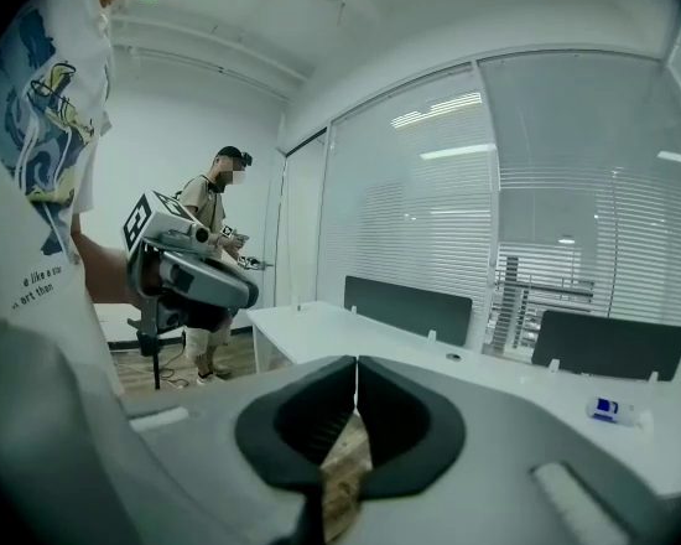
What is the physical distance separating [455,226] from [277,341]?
98.6cm

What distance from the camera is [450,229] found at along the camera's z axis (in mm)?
802

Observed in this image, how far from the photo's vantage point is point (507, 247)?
0.62 m

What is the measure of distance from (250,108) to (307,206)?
5.720ft

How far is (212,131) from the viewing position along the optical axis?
1.68m

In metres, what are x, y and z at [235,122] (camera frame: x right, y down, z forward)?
(-1.357, -1.850, 1.796)

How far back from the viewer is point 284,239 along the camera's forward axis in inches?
84.81

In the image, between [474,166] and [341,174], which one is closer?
[474,166]

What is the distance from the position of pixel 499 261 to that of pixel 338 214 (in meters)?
1.09

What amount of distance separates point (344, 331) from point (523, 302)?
850mm

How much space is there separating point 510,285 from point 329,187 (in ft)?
4.56

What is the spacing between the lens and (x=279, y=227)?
224.1 cm

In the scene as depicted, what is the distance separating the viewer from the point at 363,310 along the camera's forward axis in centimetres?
118.5

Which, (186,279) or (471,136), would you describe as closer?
(186,279)

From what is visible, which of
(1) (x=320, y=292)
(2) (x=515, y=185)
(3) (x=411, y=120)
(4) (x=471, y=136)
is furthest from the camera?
(1) (x=320, y=292)

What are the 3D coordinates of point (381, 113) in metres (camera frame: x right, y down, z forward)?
(0.273, -1.123, 1.044)

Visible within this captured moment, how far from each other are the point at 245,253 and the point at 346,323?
1.66 m

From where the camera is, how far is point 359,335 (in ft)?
3.02

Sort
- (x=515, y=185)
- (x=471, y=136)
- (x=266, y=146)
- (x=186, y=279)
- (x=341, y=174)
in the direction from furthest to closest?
(x=266, y=146) > (x=341, y=174) > (x=471, y=136) > (x=515, y=185) > (x=186, y=279)

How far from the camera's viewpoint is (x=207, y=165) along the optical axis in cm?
173.5

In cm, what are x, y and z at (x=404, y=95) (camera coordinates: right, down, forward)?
(40.3, -117.8, 90.4)

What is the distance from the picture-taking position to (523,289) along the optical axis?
0.58m
